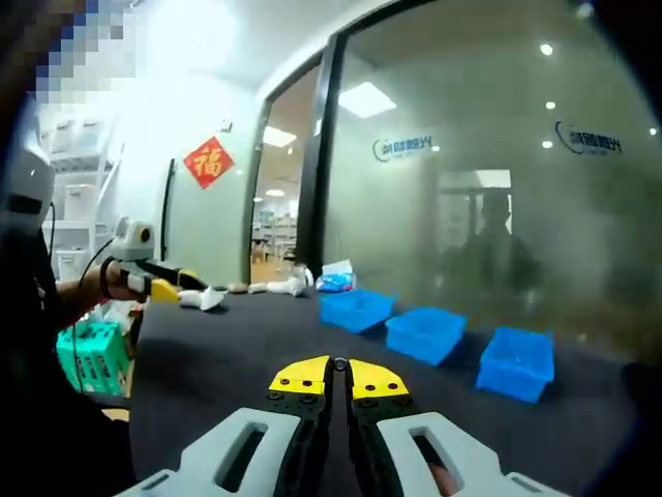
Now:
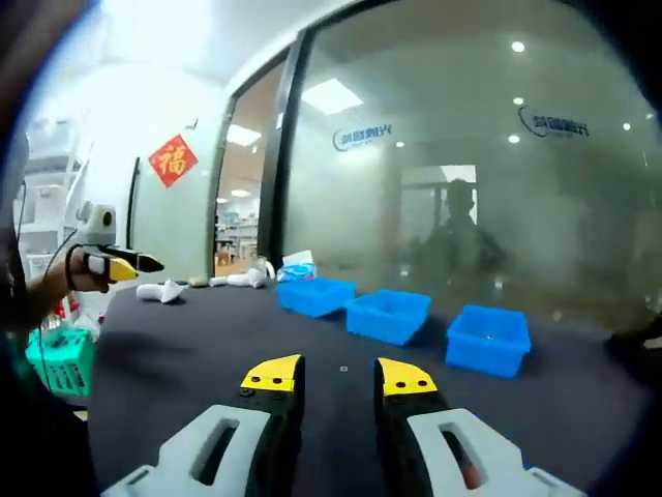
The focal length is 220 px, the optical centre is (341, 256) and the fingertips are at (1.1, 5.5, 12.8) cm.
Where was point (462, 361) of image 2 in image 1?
[491, 385]
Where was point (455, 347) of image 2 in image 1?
[486, 371]
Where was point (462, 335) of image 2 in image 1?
[494, 360]
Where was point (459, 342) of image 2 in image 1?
[491, 366]
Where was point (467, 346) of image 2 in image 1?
[497, 371]
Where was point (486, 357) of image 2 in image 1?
[513, 382]
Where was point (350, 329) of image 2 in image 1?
[389, 347]
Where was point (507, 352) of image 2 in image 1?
[532, 378]
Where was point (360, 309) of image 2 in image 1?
[399, 328]
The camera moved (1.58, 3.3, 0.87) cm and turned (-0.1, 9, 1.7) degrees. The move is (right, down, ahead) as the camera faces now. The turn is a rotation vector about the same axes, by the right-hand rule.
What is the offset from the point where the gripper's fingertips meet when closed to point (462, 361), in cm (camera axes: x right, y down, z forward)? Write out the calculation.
Same point in image 1: (491, 385)
Lens distortion: too large to triangulate
Depth ≈ 23.9 cm
Right of the camera ≈ 16.5 cm
Down from the camera ≈ 14.3 cm
From the fingertips = (right, down, depth) − fingertips = (16.5, 14.3, 23.9) − (1.1, 5.5, 12.8) = (15.4, 8.8, 11.1) cm
If I closed now, would that point be between the fingertips? no
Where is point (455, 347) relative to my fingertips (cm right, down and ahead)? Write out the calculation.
Same point in image 1: (486, 371)
Lens distortion: too large to triangulate
Depth ≈ 24.5 cm
Right of the camera ≈ 15.2 cm
Down from the camera ≈ 12.1 cm
From the fingertips = (right, down, depth) − fingertips = (15.2, 12.1, 24.5) − (1.1, 5.5, 12.8) = (14.1, 6.6, 11.7) cm
If I closed now, would that point be between the fingertips? no
